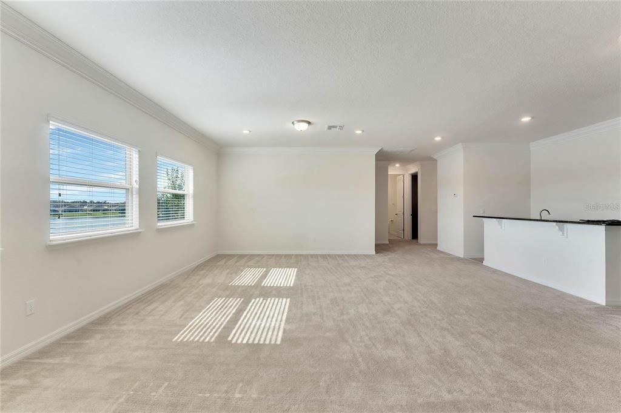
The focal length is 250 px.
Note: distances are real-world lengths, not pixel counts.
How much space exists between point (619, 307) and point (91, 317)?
233 inches

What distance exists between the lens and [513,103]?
11.1 ft

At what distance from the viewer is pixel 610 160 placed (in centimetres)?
424

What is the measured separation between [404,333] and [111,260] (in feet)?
10.7

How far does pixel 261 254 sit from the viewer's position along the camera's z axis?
6.08 meters

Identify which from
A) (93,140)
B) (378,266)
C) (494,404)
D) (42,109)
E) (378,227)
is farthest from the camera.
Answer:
(378,227)

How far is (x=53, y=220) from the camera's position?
7.23 feet

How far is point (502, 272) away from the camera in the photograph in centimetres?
441

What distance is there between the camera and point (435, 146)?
19.2 ft

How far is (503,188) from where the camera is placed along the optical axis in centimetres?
568

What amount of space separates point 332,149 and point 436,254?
3.69 m

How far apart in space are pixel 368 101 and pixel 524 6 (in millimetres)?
1742

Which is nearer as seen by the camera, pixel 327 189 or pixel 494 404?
pixel 494 404

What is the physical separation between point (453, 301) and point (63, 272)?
4.17 metres

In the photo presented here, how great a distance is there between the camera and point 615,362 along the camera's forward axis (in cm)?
185

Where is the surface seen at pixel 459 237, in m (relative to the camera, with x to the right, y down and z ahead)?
(3.55, 0.73, 5.83)

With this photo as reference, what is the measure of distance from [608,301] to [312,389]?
383 centimetres

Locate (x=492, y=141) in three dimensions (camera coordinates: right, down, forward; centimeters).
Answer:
(400, -143, 539)

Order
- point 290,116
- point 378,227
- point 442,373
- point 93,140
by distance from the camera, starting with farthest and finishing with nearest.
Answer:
point 378,227
point 290,116
point 93,140
point 442,373

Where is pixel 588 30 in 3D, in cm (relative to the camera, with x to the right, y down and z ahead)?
(222, -141, 196)

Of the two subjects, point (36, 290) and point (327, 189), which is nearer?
point (36, 290)

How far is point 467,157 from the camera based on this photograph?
5672 mm
